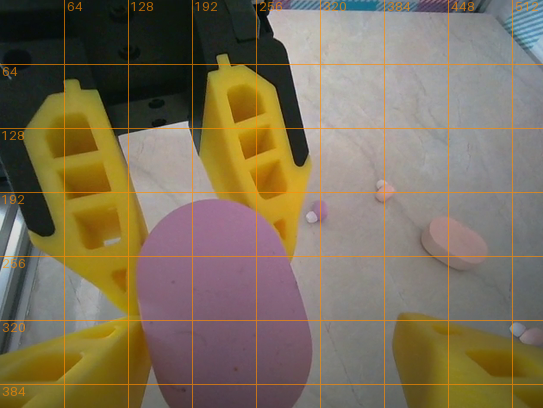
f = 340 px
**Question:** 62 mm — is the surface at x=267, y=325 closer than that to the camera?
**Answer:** no

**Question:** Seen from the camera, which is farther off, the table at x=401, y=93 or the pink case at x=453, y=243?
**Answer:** table

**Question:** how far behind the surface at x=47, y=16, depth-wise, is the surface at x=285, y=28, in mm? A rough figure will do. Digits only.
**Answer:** 469

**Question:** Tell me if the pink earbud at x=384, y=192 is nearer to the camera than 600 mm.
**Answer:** yes

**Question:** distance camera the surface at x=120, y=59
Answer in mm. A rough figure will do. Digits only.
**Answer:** 109

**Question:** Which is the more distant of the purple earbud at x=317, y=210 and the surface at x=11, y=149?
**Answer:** purple earbud at x=317, y=210

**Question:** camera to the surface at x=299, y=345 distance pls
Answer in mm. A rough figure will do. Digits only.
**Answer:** 83

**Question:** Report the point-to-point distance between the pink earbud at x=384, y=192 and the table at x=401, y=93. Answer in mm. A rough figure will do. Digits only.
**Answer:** 197

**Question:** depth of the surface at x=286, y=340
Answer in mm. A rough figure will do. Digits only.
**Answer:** 82

